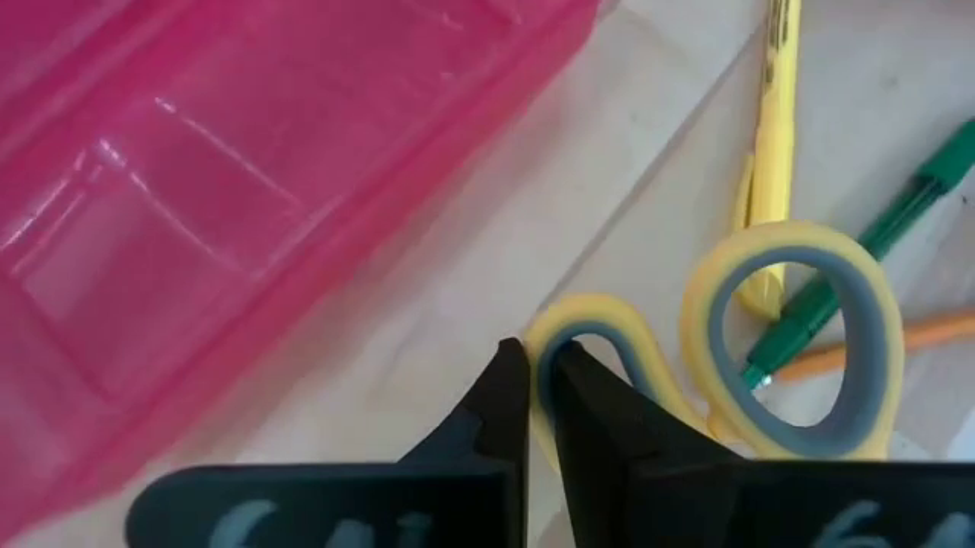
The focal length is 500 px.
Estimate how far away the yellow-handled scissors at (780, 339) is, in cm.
9.0
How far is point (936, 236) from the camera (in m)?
0.167
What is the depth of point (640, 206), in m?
0.163
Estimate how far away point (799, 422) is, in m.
0.158
